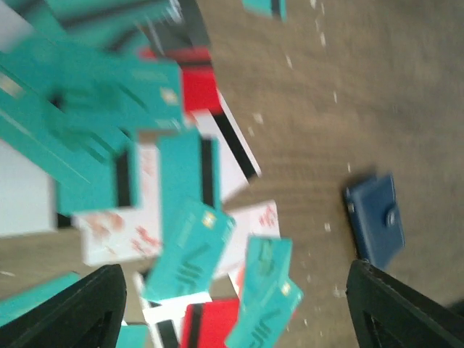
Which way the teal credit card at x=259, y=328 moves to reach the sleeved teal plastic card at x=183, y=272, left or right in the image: left.
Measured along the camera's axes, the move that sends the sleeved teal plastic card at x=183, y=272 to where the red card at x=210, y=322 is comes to 2.1cm right, 4.8cm down and 1.3cm forward.
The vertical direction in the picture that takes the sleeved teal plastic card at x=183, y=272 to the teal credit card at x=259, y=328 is down.
